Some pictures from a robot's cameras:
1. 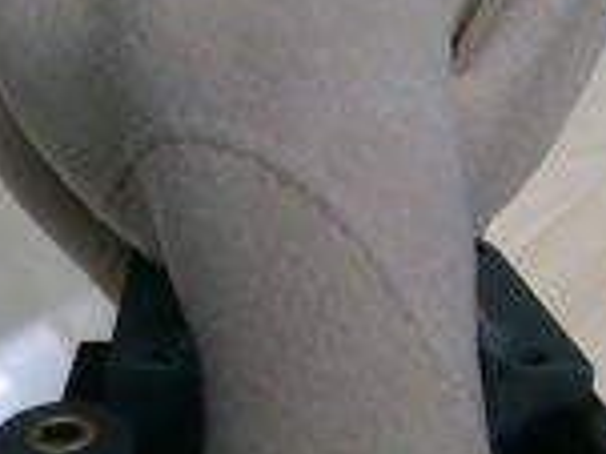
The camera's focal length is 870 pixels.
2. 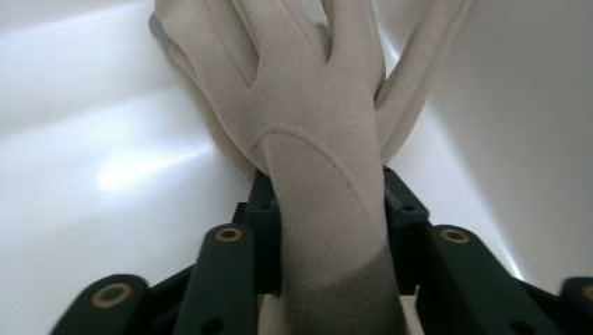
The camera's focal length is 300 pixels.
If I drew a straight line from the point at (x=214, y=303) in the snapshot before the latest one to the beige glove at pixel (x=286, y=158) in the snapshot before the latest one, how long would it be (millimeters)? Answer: 16
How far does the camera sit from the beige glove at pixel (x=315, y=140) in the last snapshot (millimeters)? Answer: 84
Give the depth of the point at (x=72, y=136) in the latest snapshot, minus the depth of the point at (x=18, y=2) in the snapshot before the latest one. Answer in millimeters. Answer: 40
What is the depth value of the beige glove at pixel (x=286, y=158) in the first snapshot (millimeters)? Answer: 86
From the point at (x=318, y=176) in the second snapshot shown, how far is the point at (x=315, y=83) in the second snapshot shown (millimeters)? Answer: 30
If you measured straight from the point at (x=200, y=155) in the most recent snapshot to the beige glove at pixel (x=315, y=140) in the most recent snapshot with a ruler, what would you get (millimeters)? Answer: 73
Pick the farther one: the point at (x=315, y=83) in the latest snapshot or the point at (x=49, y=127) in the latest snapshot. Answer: point at (x=49, y=127) in the latest snapshot
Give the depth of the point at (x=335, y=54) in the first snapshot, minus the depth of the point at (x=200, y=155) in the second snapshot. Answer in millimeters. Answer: -46
